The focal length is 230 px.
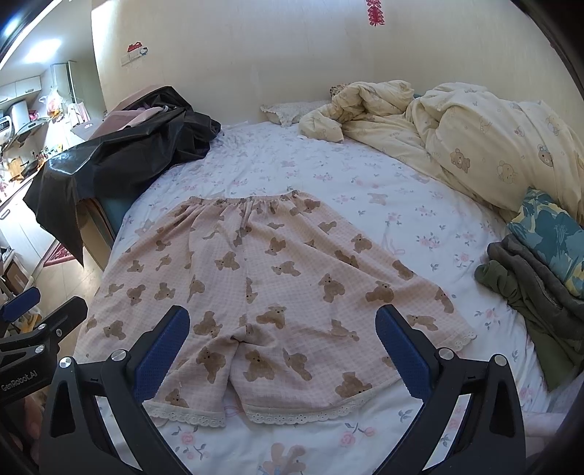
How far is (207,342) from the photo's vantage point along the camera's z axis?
27.4cm

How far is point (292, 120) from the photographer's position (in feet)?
3.997

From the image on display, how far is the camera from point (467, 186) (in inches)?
17.69

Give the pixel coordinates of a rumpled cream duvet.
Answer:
(475,135)

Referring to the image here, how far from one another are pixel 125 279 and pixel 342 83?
1.786 metres

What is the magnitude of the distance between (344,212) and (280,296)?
0.809ft

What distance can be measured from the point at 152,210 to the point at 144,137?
0.359 metres

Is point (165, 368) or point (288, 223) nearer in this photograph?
point (165, 368)

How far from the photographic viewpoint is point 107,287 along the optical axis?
1.152ft

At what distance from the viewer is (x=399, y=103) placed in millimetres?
740

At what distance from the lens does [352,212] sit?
0.474 m

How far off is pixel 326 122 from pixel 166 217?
75.5 cm

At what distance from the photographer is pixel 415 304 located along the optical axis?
27.8 cm

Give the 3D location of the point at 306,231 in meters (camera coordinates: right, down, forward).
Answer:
(0.045, -0.022, 0.442)

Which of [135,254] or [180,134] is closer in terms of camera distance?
[135,254]

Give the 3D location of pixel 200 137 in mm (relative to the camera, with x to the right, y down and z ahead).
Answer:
(-422, -530, 998)

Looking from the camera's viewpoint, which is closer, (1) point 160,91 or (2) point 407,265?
(2) point 407,265

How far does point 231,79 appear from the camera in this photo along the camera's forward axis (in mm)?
1237
